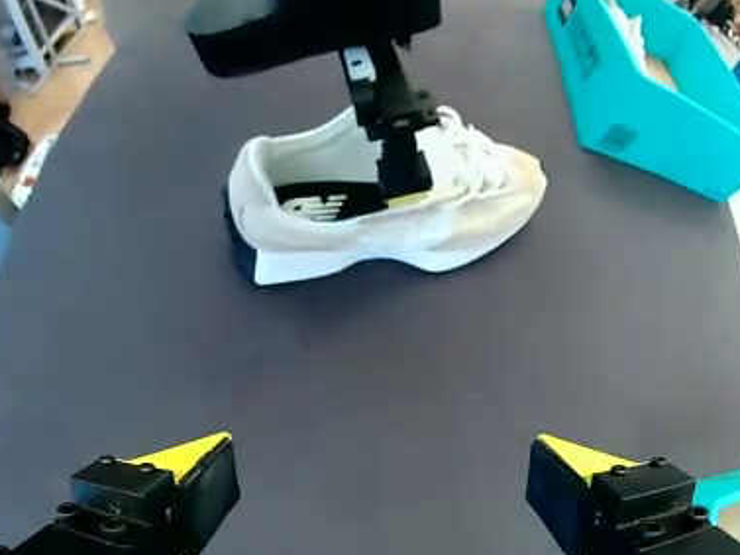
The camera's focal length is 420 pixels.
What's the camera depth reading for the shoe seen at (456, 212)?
31.9 cm.
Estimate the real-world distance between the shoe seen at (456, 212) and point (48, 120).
182.7 cm.
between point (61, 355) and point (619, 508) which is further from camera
Point (61, 355).
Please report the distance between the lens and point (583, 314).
37.3 cm.
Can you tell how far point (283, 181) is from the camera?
32.9 cm.
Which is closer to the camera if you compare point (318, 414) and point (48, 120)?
Point (318, 414).
